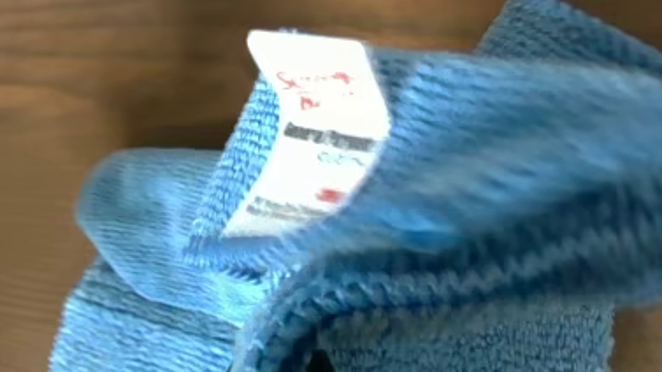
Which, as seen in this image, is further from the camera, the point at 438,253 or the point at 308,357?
the point at 438,253

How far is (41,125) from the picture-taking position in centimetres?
25.9

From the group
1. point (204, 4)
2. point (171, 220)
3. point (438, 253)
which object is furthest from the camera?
point (204, 4)

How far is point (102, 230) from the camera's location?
0.671 ft

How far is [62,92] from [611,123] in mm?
227

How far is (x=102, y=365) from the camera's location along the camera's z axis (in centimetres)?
19.9

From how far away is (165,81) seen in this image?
22.8 cm

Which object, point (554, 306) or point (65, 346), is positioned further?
point (65, 346)

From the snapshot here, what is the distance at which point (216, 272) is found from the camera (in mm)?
175

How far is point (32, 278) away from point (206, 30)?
0.14 m

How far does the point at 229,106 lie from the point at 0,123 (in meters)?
0.14

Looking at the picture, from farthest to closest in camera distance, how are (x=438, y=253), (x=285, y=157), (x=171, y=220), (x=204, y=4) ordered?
(x=204, y=4)
(x=171, y=220)
(x=285, y=157)
(x=438, y=253)

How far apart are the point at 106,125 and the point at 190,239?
0.303ft

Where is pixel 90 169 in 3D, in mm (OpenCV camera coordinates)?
(-106, -7, 242)

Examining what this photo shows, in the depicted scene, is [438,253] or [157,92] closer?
[438,253]

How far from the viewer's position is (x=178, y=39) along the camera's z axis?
0.746ft

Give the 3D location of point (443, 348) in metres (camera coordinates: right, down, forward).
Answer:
(0.025, 0.036, 0.131)

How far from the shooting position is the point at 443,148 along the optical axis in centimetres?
13.5

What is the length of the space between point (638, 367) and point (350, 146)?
0.09 m

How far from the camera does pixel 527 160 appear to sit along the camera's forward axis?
0.427ft

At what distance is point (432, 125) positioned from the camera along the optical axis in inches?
5.38

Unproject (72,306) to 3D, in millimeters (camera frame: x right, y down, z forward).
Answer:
(-98, 46, 208)

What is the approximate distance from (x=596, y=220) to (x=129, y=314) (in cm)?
15.2
